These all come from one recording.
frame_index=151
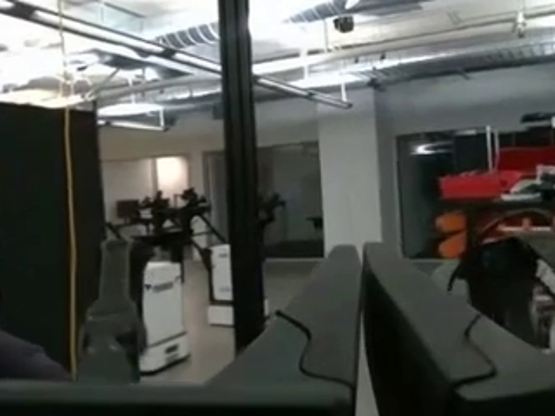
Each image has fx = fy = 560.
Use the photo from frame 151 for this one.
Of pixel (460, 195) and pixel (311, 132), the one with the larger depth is pixel (311, 132).
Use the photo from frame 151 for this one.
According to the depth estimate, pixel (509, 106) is sixteen feet from the camera.
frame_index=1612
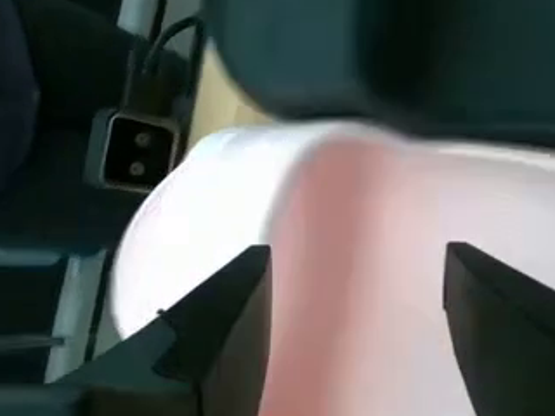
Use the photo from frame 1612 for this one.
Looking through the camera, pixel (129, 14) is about seven feet away.
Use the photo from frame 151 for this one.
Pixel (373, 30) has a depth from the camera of sixteen feet.
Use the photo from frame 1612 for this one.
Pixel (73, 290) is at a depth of eight feet.
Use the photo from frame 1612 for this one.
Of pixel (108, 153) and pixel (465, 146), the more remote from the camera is pixel (108, 153).
